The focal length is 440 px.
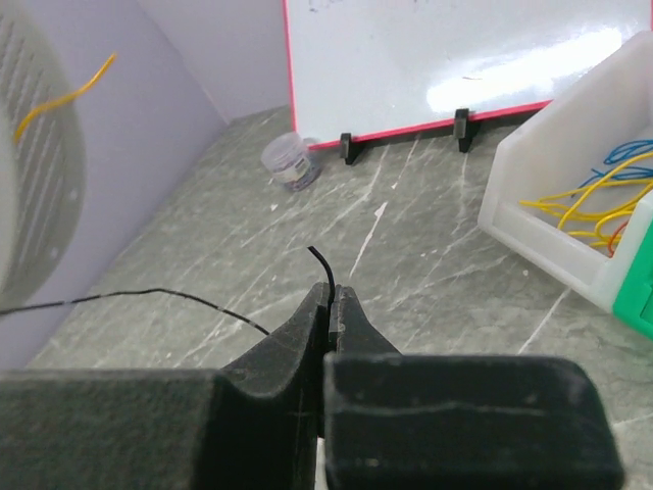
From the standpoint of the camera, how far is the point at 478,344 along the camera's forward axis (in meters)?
0.307

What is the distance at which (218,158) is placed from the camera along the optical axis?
823mm

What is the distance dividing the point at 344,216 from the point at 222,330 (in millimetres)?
179

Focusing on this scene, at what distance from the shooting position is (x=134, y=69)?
2.662 ft

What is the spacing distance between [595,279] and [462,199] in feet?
0.579

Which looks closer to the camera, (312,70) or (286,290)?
(286,290)

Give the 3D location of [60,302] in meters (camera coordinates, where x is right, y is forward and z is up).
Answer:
(-0.418, 0.718, -0.091)

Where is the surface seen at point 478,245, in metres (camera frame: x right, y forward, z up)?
(0.128, 0.366, 0.000)

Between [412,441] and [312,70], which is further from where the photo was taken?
[312,70]

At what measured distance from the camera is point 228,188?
0.715m

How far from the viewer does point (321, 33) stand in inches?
22.05

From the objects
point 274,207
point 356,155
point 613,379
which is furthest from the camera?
point 274,207

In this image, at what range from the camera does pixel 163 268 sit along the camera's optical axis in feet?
2.105

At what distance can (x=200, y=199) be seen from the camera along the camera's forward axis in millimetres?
742

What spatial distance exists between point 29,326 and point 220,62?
1.793 feet

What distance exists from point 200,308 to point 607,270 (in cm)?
42.1

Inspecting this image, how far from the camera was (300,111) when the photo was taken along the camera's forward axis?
1.979ft

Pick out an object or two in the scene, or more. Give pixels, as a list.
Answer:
- black cable [180, 294]
